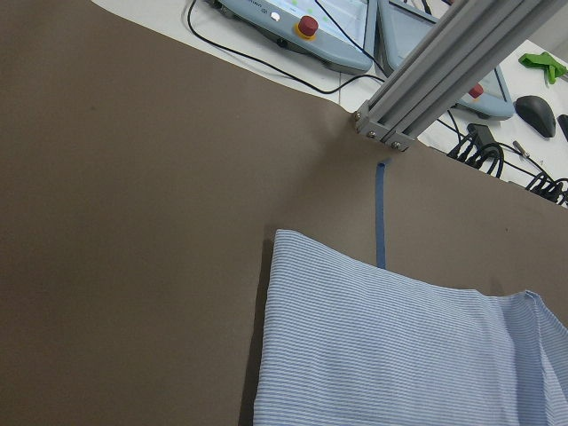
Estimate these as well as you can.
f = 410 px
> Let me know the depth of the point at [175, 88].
About 37.9 centimeters
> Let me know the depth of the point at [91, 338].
About 25.7 centimeters
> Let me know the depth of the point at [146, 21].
About 54.8 centimeters
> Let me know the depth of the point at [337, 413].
About 29.6 centimeters
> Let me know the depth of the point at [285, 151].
About 40.1 centimeters
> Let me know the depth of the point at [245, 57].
About 59.8 centimeters
